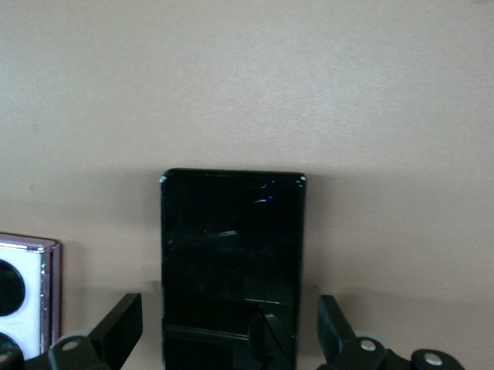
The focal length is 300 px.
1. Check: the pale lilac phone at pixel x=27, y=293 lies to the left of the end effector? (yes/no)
yes
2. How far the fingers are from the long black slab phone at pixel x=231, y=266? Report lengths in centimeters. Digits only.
3.0
